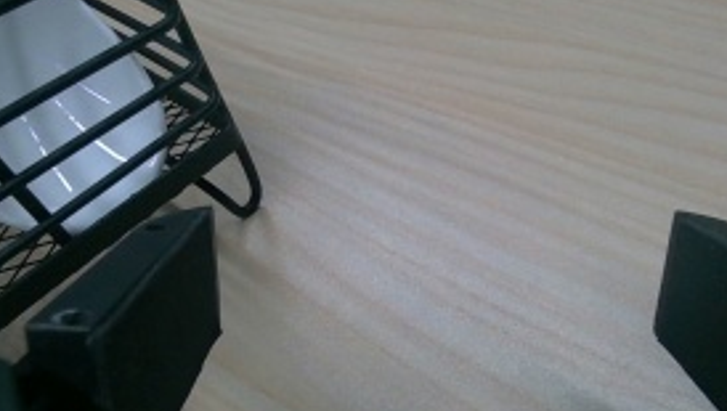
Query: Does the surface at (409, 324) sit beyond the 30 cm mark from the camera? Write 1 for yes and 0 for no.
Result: 0
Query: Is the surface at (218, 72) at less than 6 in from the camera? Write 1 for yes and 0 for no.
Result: 0
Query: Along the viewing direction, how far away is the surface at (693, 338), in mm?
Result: approx. 84 mm
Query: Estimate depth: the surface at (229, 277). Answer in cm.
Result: approx. 14.8 cm
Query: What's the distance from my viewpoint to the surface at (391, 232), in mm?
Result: approx. 149 mm
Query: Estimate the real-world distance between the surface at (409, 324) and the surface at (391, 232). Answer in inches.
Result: approx. 1.1 in
